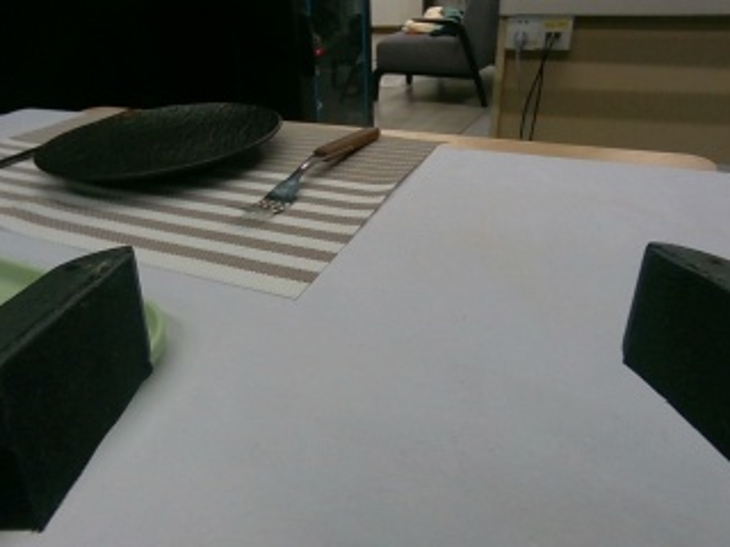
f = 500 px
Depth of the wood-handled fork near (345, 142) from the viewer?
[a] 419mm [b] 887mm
[a]
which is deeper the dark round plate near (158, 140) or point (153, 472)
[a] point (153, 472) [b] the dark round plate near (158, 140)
[b]
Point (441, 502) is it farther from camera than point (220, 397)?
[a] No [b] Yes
[a]
